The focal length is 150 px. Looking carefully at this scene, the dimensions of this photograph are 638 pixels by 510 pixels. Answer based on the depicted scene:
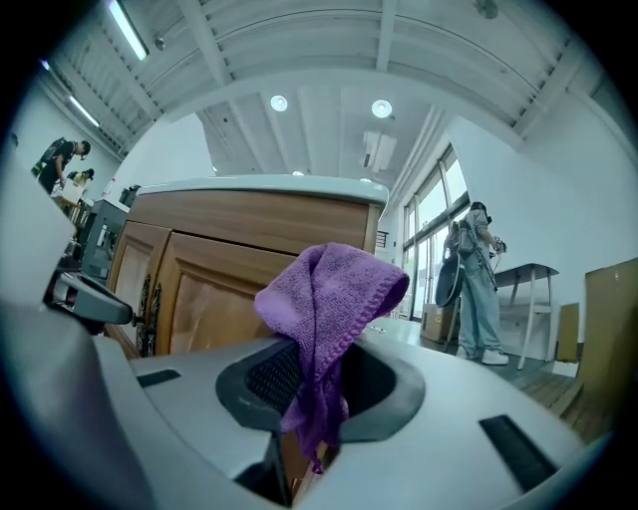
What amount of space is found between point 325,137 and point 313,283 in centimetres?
536.1

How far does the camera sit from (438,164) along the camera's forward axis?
3.27 m

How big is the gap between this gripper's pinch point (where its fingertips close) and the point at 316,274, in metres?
0.04

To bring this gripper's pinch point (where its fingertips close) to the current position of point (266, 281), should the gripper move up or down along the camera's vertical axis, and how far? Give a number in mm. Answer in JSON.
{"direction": "up", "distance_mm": 29}

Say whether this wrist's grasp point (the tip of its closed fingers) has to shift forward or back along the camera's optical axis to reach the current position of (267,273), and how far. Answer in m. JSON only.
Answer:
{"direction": "forward", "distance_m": 0.039}

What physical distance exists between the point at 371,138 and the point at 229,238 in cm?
525.4

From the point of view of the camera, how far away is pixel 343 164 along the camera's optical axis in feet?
16.18

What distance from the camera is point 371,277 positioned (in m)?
0.09

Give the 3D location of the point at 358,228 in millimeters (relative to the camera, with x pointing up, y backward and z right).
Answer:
(30, -152, 38)

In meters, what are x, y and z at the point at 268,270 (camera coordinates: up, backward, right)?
(-0.013, -0.147, -0.054)

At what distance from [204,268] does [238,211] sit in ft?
0.27

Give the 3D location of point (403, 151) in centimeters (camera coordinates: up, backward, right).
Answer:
(329.1, -379.9, 252.8)

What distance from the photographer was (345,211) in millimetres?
158

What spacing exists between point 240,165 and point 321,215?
270.65 inches

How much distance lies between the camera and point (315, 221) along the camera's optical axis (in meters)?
0.16

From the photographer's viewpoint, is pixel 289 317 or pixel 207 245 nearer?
pixel 289 317

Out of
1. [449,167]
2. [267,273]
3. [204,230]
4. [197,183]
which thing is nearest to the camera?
[267,273]

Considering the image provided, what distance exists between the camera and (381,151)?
4049mm

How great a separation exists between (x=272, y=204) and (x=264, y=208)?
0.01 meters

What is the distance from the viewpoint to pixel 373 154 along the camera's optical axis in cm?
423.6

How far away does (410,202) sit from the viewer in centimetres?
521.6

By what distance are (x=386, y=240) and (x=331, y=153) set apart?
12.909 ft

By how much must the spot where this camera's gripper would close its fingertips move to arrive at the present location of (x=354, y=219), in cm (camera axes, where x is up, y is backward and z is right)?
(9.3, -4.8, 4.1)

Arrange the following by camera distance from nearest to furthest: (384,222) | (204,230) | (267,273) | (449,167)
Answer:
(267,273)
(204,230)
(449,167)
(384,222)

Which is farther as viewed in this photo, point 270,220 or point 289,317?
point 270,220

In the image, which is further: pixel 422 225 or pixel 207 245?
pixel 422 225

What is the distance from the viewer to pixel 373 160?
14.663 ft
